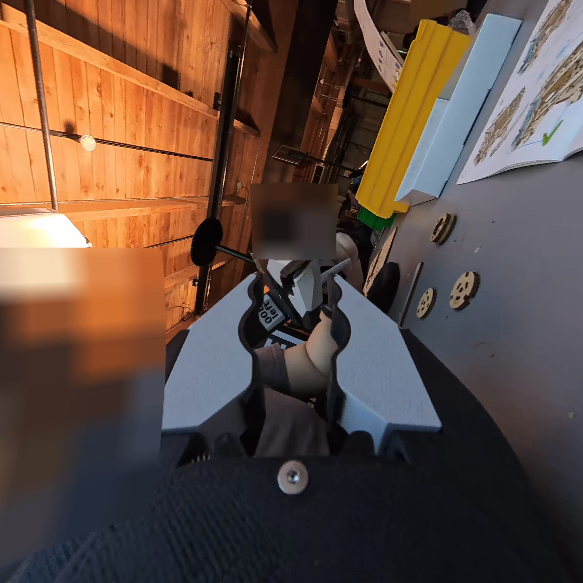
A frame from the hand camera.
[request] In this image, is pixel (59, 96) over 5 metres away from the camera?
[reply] nope
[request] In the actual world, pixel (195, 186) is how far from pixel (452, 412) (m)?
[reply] Approximately 4.7 metres.
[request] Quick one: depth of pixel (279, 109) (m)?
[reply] Somewhere near 4.7 metres.
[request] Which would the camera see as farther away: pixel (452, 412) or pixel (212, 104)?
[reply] My answer is pixel (212, 104).
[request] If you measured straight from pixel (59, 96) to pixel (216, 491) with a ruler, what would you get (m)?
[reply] Estimated: 3.3 metres.
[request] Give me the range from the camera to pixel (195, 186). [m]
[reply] Roughly 4.2 metres.
